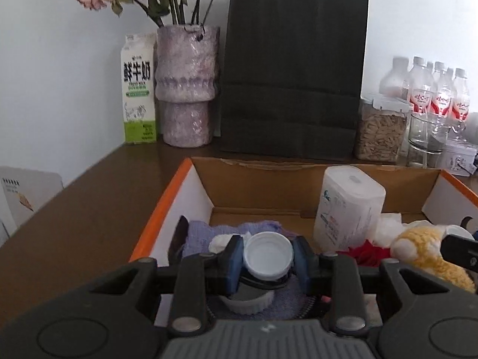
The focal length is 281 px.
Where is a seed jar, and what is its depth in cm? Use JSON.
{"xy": [381, 133], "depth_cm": 51.5}
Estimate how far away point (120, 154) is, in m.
0.50
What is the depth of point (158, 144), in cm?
55.1
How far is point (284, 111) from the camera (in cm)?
50.7
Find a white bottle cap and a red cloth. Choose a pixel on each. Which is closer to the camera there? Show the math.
White bottle cap: pixel (268, 254), depth ≈ 17.5 cm
Red cloth: pixel (370, 253), depth ≈ 20.6 cm
Comparison: 17.5 < 20.6
Closer to the camera: white bottle cap
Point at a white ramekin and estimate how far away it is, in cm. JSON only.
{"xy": [248, 302], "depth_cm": 16.3}
